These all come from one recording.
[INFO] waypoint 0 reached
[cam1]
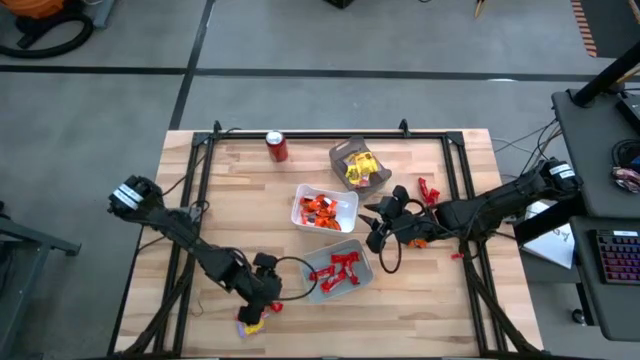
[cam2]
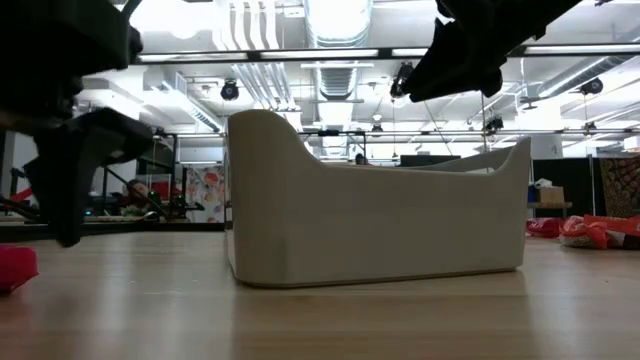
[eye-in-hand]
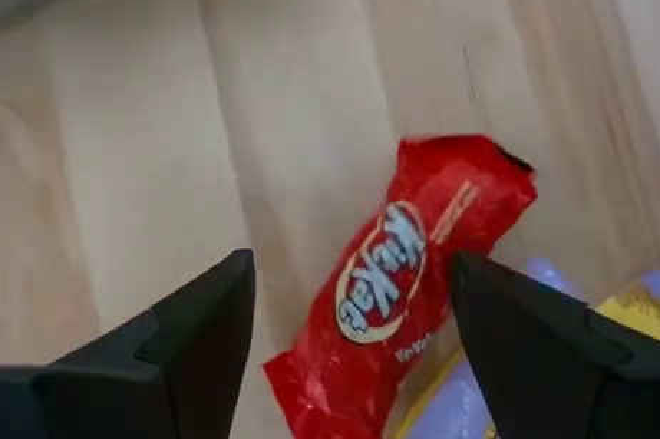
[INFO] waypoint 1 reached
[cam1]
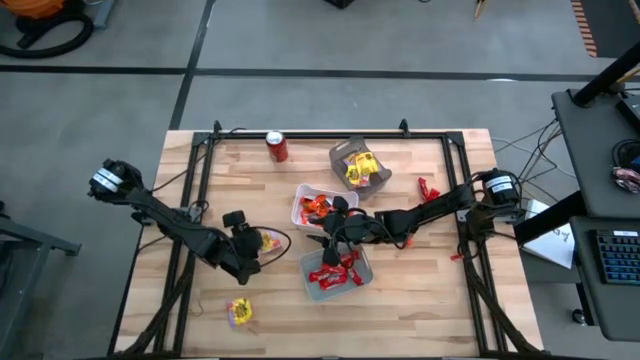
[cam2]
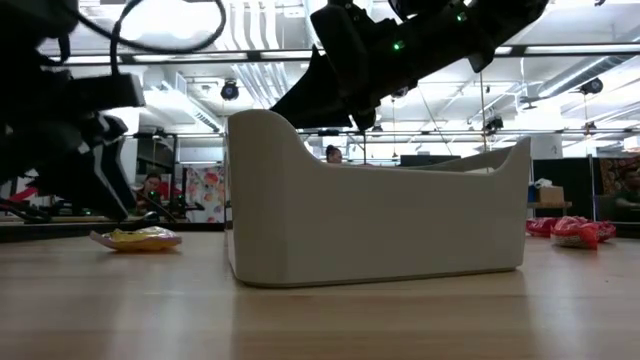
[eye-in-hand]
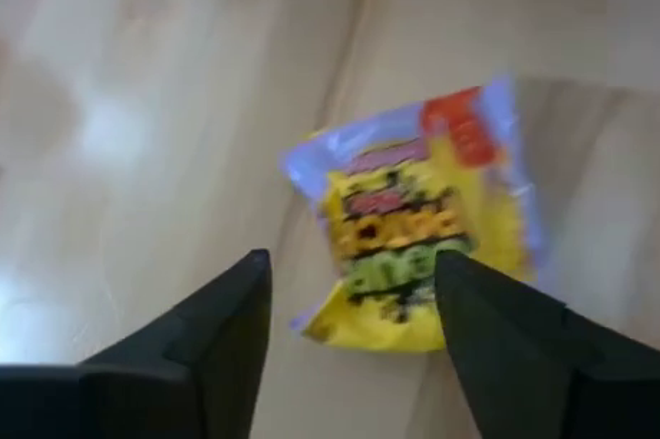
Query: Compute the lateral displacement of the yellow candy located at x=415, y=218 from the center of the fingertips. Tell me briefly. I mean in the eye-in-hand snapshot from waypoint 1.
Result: Best guess: 1.8 cm to the right.
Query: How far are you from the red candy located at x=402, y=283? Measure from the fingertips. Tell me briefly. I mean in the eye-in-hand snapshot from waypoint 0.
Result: 1.1 cm.
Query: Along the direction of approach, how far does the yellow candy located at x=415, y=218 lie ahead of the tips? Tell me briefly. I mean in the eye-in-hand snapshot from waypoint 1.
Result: Roughly 2.0 cm ahead of the tips.
